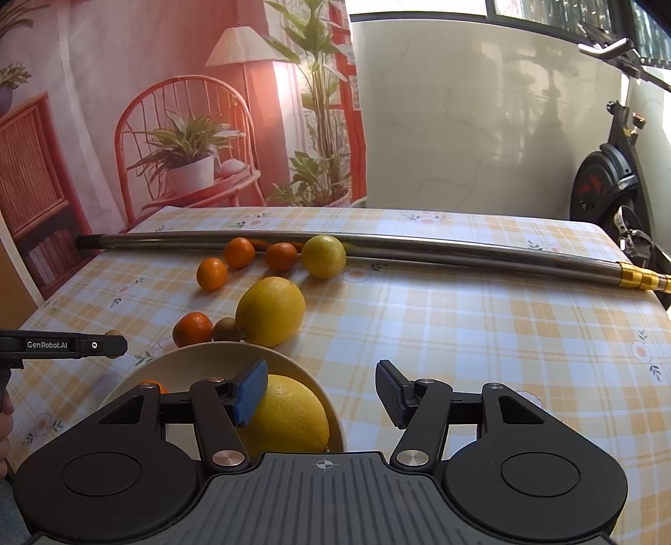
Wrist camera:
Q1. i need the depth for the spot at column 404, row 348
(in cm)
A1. 24.8 cm.

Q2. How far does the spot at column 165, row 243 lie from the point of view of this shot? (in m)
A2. 0.446 m.

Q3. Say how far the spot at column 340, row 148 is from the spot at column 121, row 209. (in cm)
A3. 78.1 cm.

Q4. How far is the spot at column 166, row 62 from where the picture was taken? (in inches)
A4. 22.1 in.

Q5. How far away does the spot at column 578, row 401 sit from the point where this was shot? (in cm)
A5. 16.9 cm.

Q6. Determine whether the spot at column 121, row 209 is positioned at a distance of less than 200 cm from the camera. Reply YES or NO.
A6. YES.

